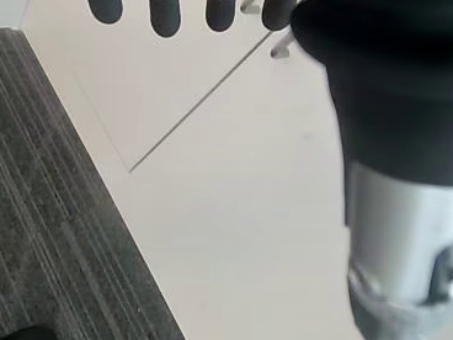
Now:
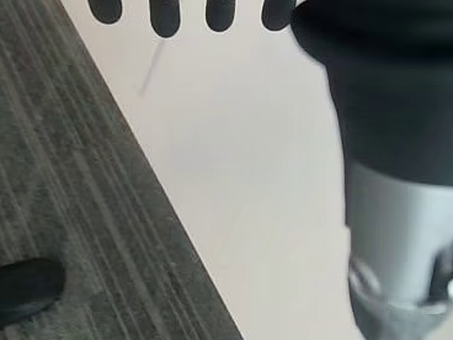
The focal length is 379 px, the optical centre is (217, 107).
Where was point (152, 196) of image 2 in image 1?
[131, 263]
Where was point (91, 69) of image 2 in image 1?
[74, 140]
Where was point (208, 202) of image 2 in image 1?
[192, 272]
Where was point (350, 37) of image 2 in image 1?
on the gripper
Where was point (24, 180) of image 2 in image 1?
[16, 254]
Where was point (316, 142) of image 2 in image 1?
[304, 242]
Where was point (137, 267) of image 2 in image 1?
[121, 332]
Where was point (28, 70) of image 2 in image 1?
[16, 142]
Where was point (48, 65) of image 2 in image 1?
[34, 136]
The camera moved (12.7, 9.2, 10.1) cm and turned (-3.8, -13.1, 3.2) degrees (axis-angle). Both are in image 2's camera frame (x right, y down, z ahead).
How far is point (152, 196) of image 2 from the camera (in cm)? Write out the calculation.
Same point in image 1: (131, 263)
Lens distortion: small
With the camera's turn undone = (131, 263) rotated by (3.8, 13.1, -3.2) degrees = (228, 233)
Shift in x = 228 − 152 = 76 px
Pixels from centre = 228 − 217 = 11 px
Depth = (focal length × move right − pixels from centre × move ahead) ÷ shift = (379 × 12.7 − 11 × 10.1) ÷ 76 = (4813.3 − 111.1) ÷ 76 = 4702.2 ÷ 76 = 61.9 cm
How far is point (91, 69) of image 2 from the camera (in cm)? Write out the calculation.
Same point in image 1: (74, 140)
Lens distortion: small
With the camera's turn undone = (74, 140) rotated by (3.8, 13.1, -3.2) degrees = (168, 119)
Shift in x = 168 − 91 = 77 px
Pixels from centre = 168 − 217 = -49 px
Depth = (focal length × move right − pixels from centre × move ahead) ÷ shift = (379 × 12.7 − (-49) × 10.1) ÷ 77 = (4813.3 − (-494.9)) ÷ 77 = 5308.2 ÷ 77 = 68.9 cm
